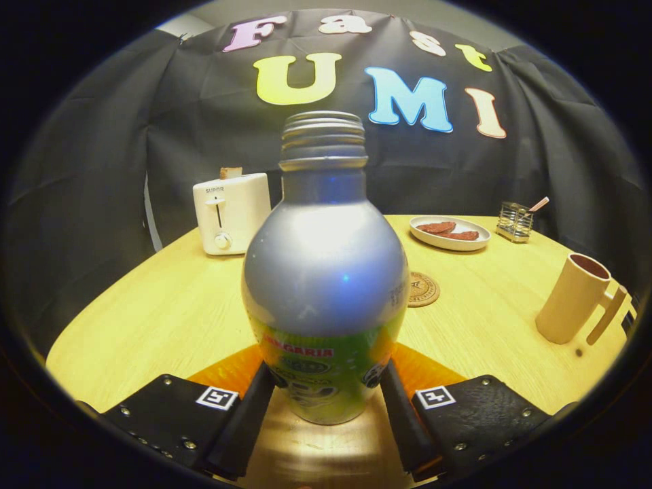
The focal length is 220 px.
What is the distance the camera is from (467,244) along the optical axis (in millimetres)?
347

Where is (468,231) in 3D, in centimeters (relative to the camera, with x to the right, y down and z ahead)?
(31.3, -3.5, 41.9)

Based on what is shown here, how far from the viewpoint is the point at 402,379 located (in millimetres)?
84

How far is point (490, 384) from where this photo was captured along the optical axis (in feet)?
0.183

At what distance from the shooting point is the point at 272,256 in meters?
0.070

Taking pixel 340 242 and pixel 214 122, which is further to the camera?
pixel 214 122

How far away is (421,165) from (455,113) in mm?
315

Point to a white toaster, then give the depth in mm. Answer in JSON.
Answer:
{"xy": [231, 213], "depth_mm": 341}

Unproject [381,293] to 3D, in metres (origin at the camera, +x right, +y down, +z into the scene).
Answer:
(0.018, 0.018, 0.068)

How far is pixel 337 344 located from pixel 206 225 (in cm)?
35.3

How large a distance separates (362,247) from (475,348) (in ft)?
0.627

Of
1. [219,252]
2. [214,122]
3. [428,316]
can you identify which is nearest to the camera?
[428,316]

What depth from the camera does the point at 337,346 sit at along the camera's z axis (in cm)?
6.8

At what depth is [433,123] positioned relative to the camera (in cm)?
59.5

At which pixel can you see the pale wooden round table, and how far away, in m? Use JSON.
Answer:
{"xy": [173, 319], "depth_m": 0.209}

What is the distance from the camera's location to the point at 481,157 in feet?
2.102

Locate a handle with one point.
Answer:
[607, 317]

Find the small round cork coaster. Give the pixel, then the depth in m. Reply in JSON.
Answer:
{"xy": [422, 288], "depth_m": 0.255}

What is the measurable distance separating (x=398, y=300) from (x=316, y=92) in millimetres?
735

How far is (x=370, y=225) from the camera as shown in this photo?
0.075m

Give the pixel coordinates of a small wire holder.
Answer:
(515, 221)
